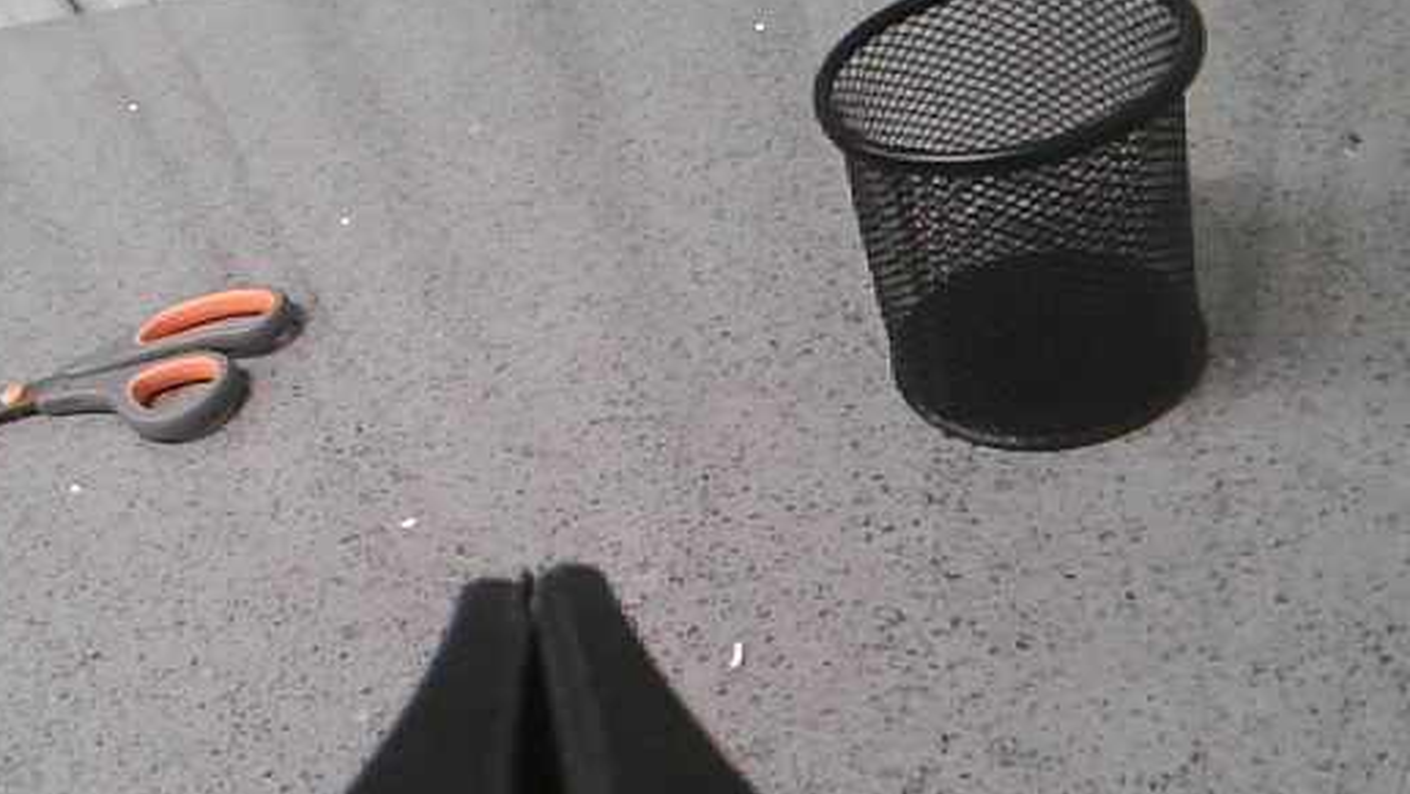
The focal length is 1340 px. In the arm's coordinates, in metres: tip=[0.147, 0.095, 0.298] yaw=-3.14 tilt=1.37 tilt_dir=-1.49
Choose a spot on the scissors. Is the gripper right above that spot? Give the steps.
Scissors: pixel (94, 381)
Where the gripper would land: below the image
Gap right in the image ≈ -0.238 m
Gap up in the image ≈ 0.346 m
Image right, in the arm's axes = (cos(yaw), sin(yaw)) = (cos(-3.14), sin(-3.14)) = (-1.000, -0.002)
Image up, in the arm's axes = (-sin(yaw), cos(yaw)) = (0.002, -1.000)
Move = gap right · image right + gap up · image up = -0.238 · (-1.000, -0.002) + 0.346 · (0.002, -1.000) = (0.239, -0.346) m
New position = tip + move = (0.147, 0.095) + (0.239, -0.346) = (0.386, -0.251) m
Distance to move = √(0.239² + (-0.346)²) = 0.421 m
Lined up (within 0.02 m)? 0.421 ≥ 0.02, so no
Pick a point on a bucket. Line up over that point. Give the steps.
Bucket: pixel (1030, 212)
Where the gripper would land: below the image
Gap right in the image ≈ 0.083 m
Gap up in the image ≈ 0.182 m
Image right, in the arm's axes = (cos(yaw), sin(yaw)) = (cos(-3.14), sin(-3.14)) = (-1.000, -0.002)
Image up, in the arm's axes = (-sin(yaw), cos(yaw)) = (0.002, -1.000)
Move = gap right · image right + gap up · image up = 0.083 · (-1.000, -0.002) + 0.182 · (0.002, -1.000) = (-0.083, -0.182) m
New position = tip + move = (0.147, 0.095) + (-0.083, -0.182) = (0.064, -0.087) m
Distance to move = √((-0.083)² + (-0.182)²) = 0.200 m
Lined up before the move (within 0.02 m)? 0.200 ≥ 0.02, so no
